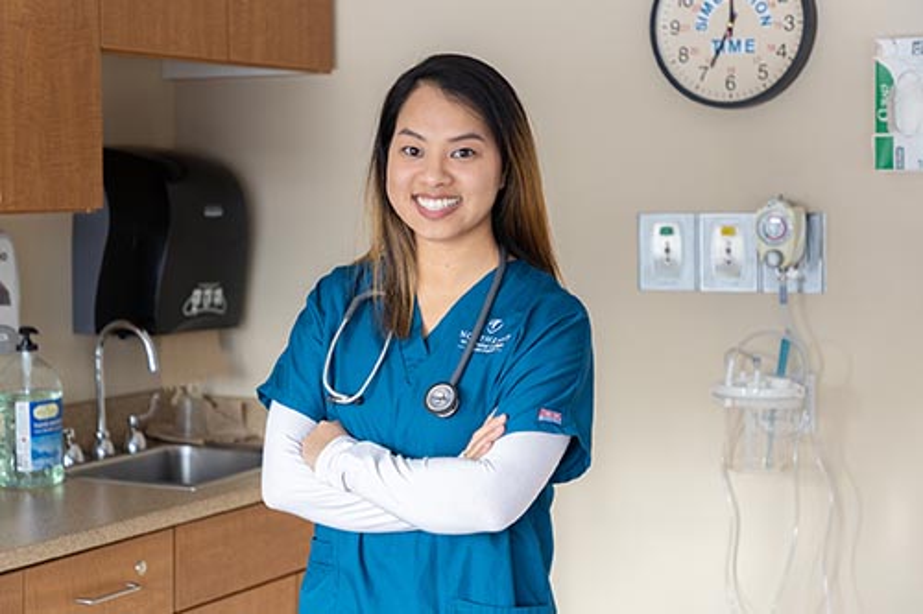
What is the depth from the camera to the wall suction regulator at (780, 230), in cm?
288.3
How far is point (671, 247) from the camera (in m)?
3.066
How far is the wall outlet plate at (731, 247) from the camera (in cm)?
300.4
